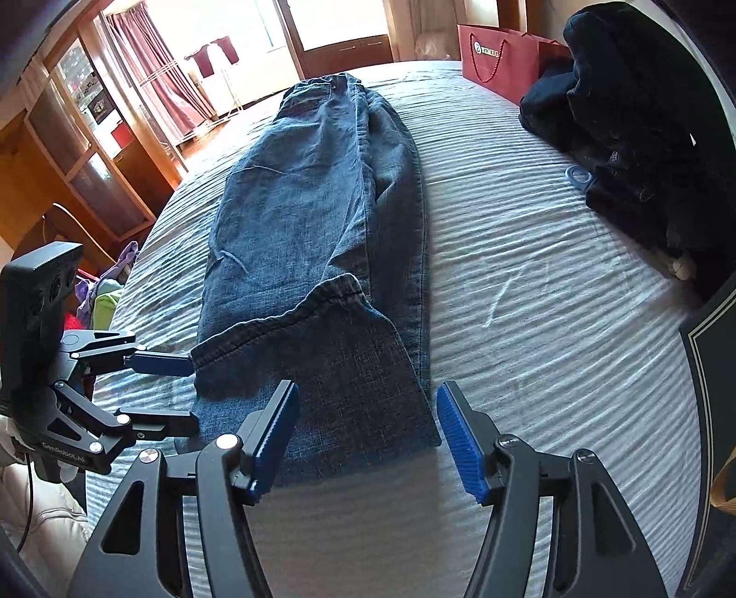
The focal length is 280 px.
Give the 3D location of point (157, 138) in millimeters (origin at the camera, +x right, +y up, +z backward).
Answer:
(-1604, 1340, -1433)

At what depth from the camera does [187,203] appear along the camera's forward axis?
36.5 centimetres

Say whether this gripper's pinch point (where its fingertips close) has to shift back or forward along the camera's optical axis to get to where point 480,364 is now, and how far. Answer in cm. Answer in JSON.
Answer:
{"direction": "forward", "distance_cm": 3.2}

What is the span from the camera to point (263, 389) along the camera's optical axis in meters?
0.151

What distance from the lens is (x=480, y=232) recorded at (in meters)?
0.214

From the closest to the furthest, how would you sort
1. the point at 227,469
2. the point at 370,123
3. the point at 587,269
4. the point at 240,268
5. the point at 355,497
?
the point at 227,469 → the point at 355,497 → the point at 587,269 → the point at 240,268 → the point at 370,123

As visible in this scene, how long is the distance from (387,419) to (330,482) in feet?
0.168

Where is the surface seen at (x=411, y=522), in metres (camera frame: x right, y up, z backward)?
(0.025, -0.112, -0.121)

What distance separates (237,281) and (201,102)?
3.622 meters

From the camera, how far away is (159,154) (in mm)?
1491

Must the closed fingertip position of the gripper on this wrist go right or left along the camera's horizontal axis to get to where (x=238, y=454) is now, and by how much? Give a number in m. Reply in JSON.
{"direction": "left", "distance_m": 0.038}

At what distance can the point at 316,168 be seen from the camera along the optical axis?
0.290 meters

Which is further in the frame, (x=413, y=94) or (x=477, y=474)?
(x=413, y=94)

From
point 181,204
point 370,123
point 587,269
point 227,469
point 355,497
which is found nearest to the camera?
point 227,469

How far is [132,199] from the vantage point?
4.871 feet

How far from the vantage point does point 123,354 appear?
0.506 ft

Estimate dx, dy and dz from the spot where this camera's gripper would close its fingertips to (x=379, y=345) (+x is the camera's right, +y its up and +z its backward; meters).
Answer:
(0.006, 0.020, -0.013)

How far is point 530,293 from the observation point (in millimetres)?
177

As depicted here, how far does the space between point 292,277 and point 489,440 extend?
181 millimetres

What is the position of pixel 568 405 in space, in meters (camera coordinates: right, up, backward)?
(0.123, -0.057, -0.134)

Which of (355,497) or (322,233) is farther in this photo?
(322,233)

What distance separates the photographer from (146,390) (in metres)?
0.204

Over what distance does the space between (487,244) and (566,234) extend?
80 mm

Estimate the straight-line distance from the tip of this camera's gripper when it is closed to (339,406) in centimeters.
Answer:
2.3

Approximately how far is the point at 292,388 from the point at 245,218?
225mm

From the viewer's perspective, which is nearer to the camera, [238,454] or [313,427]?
[238,454]

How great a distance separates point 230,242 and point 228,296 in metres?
0.070
